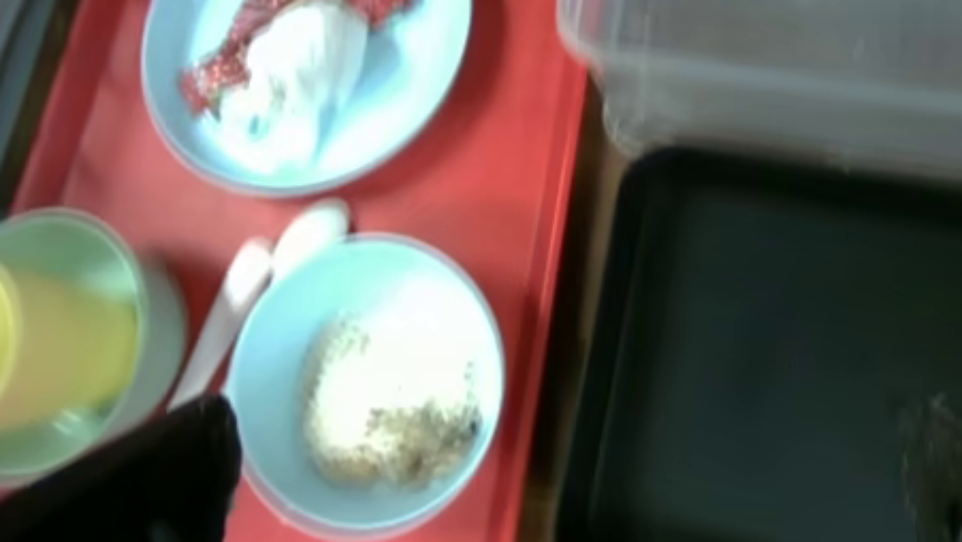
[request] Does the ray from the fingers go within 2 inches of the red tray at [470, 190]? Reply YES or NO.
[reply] NO
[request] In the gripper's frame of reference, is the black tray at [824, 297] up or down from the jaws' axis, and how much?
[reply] 11 centimetres down
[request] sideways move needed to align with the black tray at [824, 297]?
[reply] 11 centimetres right
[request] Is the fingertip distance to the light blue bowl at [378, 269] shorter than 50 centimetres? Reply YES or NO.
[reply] YES
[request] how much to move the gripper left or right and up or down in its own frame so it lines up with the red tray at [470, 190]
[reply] 5 centimetres left; 8 centimetres down
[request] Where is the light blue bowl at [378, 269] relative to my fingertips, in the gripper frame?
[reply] 9 centimetres left; 9 centimetres down; 19 centimetres forward
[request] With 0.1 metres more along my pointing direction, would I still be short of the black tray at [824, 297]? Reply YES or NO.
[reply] YES
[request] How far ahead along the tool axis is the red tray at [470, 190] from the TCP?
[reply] 24 centimetres
